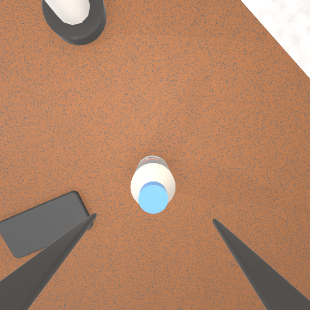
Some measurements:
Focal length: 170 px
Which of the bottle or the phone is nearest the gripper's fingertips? the bottle
